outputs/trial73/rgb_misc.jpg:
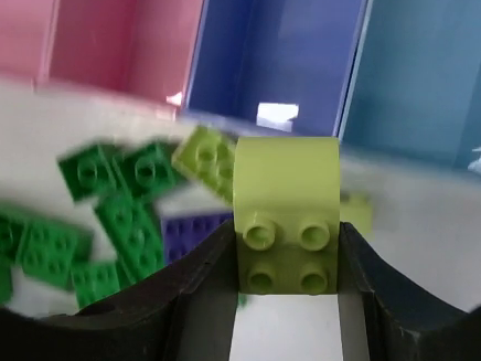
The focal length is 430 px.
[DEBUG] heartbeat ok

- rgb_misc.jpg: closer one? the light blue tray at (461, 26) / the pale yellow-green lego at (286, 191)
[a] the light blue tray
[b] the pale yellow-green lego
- [b] the pale yellow-green lego
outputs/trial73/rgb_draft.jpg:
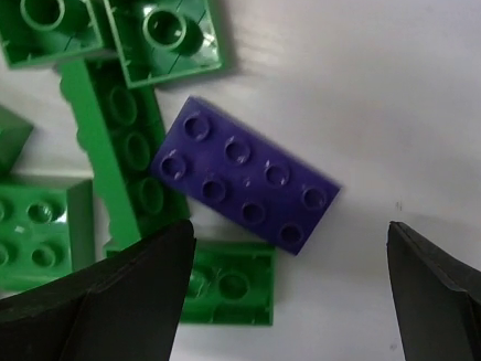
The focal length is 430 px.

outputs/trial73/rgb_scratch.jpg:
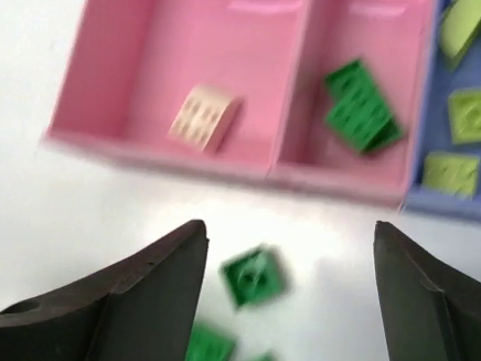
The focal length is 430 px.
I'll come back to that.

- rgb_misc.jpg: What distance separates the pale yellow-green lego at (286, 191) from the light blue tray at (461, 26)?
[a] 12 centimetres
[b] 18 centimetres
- [b] 18 centimetres
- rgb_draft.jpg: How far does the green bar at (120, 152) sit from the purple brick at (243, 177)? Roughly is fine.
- 4 centimetres.
